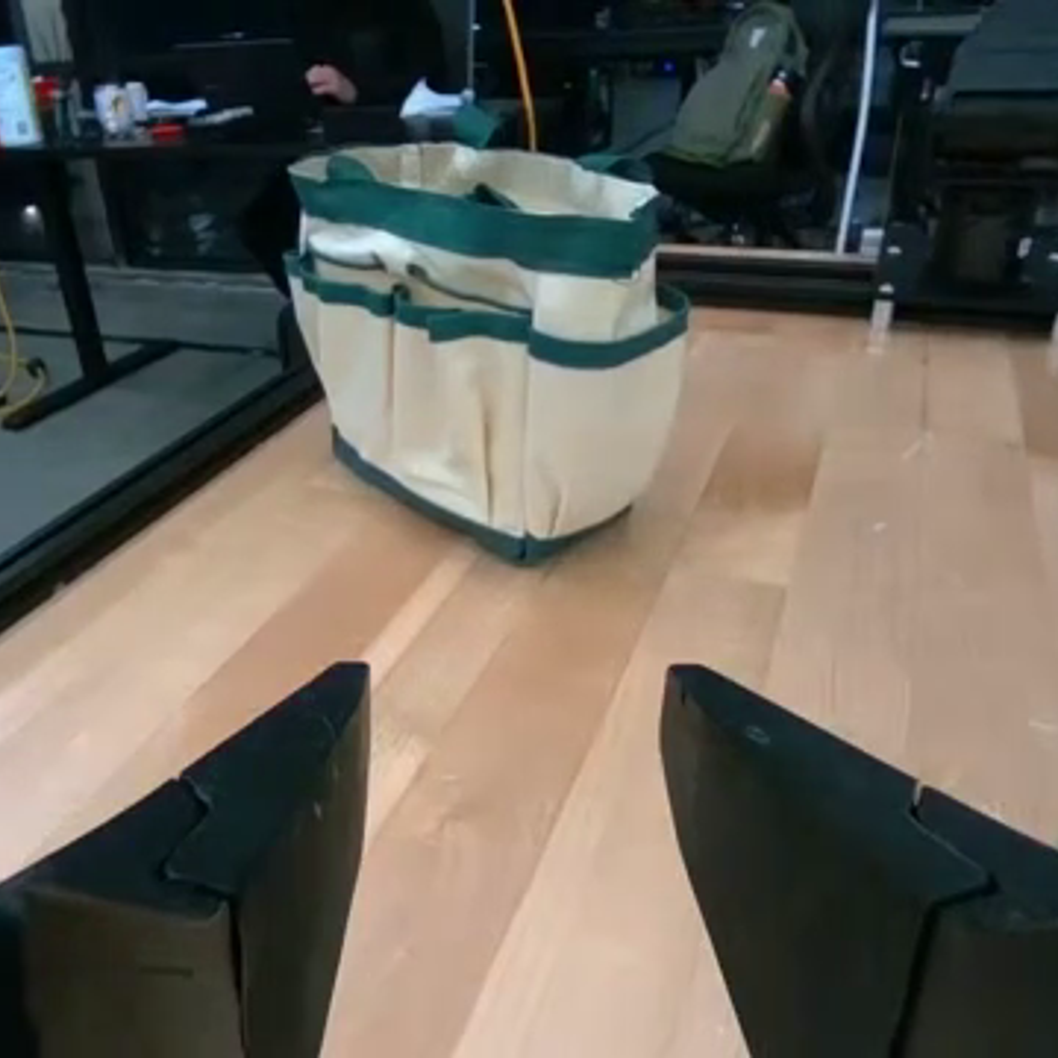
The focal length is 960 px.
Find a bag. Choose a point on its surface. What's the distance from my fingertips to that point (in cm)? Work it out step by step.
Where the fingertips would meet: at (514, 704), depth ≈ 11.0 cm
Bag: at (492, 327), depth ≈ 35.8 cm
Ahead = object depth - fingertip depth = 35.8 - 11.0 = 24.8 cm
Right of the fingertips ≈ 1.5 cm
Down from the fingertips ≈ -9.8 cm
Straight-line distance = sqrt(ahead^2 + right^2 + down^2) = sqrt(24.8^2 + 1.5^2 + (-9.8)^2) = 26.7 cm
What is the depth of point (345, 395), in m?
0.43
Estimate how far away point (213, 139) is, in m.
2.06
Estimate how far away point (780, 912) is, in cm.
7.6
